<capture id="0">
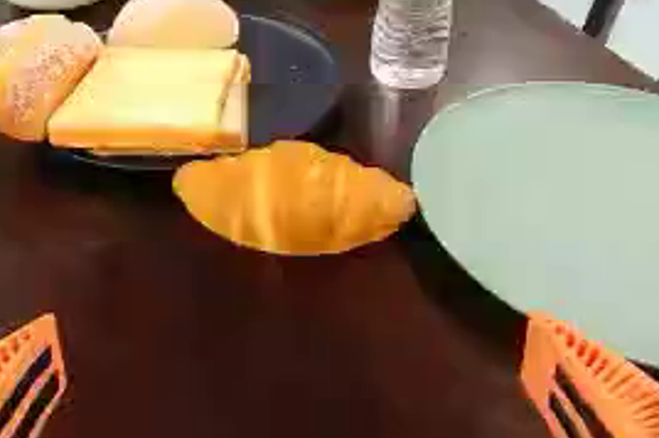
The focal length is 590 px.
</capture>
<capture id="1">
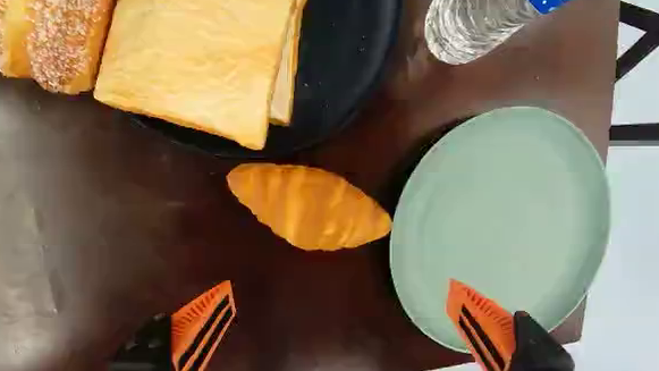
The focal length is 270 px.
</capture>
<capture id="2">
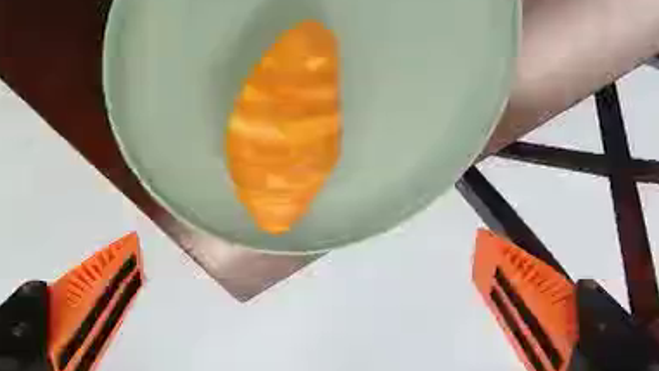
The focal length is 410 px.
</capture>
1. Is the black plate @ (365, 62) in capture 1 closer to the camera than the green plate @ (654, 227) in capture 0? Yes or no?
yes
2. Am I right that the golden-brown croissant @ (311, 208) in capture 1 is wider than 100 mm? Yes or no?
no
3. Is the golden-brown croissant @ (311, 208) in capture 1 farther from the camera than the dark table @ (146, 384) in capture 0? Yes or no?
no
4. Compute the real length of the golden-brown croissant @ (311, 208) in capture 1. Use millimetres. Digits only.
117
